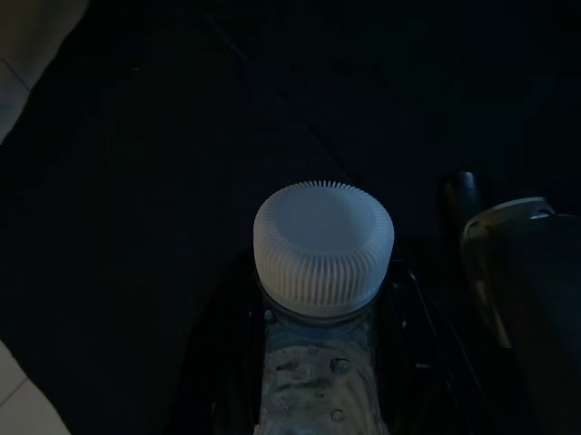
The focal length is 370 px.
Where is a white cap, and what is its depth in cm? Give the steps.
Position in the image: (323, 233)
Edges: (254, 249), (391, 249)
Size in pixels = 391 - 254 = 137 px
Actual size ~ 2.7 cm
Distance from the camera = focal length * actual size / size in pixels = 370 * 2.7 / 137 = 7.3 cm
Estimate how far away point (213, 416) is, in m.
0.060
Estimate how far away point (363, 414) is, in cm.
7.8
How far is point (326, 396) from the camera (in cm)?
7.9
